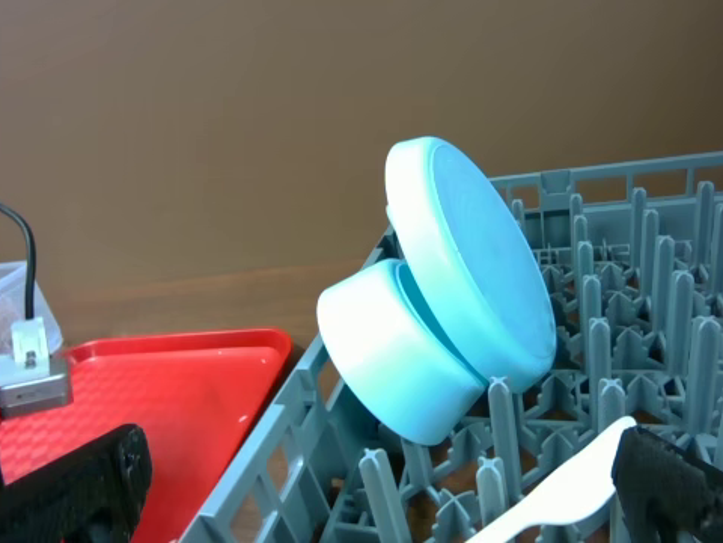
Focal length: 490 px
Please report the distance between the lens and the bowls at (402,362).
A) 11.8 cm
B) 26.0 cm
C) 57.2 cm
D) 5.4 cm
B)
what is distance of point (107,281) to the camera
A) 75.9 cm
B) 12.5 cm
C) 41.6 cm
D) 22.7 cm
A)
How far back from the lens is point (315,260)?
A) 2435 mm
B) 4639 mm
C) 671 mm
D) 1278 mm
C)
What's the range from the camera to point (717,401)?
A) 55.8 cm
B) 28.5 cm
B)
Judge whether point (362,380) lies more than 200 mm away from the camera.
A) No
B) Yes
B)
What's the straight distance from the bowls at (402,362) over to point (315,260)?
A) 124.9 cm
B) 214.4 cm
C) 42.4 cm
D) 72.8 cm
C)
